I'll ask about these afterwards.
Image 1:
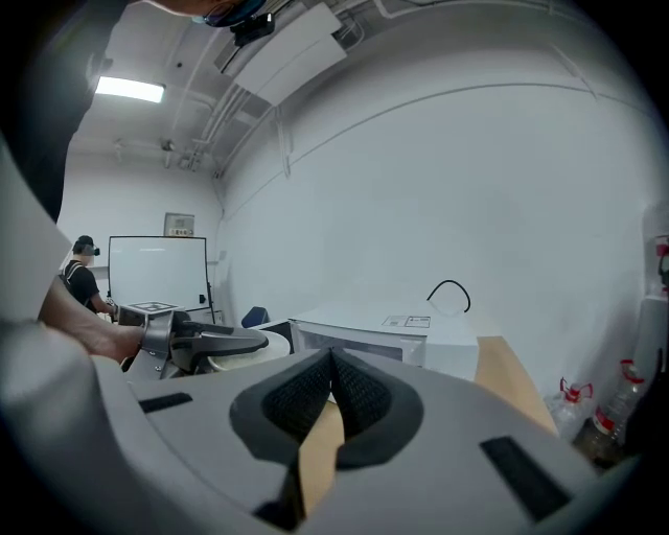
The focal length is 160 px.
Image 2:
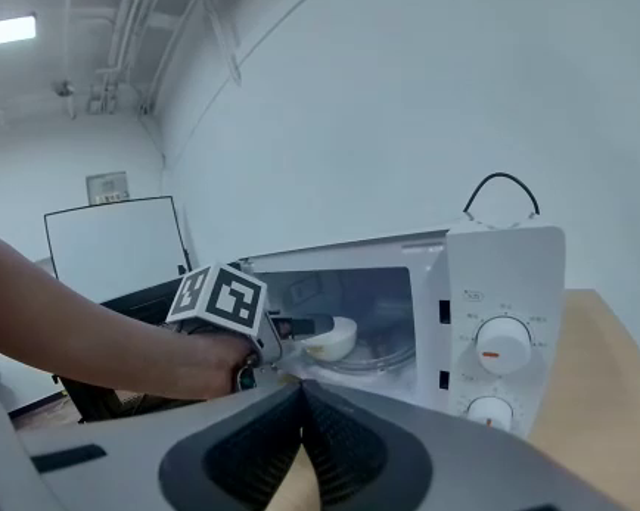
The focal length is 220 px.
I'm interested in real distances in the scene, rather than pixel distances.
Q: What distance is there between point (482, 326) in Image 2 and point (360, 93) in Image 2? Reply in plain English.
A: The segment joining point (482, 326) in Image 2 and point (360, 93) in Image 2 has a length of 85 cm.
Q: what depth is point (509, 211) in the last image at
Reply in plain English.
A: Point (509, 211) in the last image has a depth from the camera of 52 cm.
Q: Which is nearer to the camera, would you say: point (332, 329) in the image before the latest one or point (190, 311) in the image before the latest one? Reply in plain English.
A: Of point (332, 329) in the image before the latest one and point (190, 311) in the image before the latest one, nearest the camera position is point (332, 329) in the image before the latest one.
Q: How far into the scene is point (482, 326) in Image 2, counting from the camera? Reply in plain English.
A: Judging by eye, point (482, 326) in Image 2 is 13 cm from the camera.
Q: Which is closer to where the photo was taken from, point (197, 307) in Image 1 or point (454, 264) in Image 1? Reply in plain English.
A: The nearer to the camera, of point (197, 307) in Image 1 and point (454, 264) in Image 1, is point (454, 264) in Image 1.
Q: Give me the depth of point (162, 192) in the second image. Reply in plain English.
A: The depth of point (162, 192) in the second image is 213 cm.
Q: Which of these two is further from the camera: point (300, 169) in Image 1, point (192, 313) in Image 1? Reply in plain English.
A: Between point (300, 169) in Image 1 and point (192, 313) in Image 1, the object deeper in the scene is point (192, 313) in Image 1.
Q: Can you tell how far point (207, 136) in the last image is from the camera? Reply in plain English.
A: The estimated depth of point (207, 136) in the last image from the camera is 140 cm.
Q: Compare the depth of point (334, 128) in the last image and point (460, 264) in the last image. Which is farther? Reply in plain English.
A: Comparing point (460, 264) in the last image and point (334, 128) in the last image, the more distant object is point (334, 128) in the last image.
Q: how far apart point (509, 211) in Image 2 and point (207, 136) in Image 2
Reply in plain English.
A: Between point (509, 211) in Image 2 and point (207, 136) in Image 2, the distance is 176 cm.
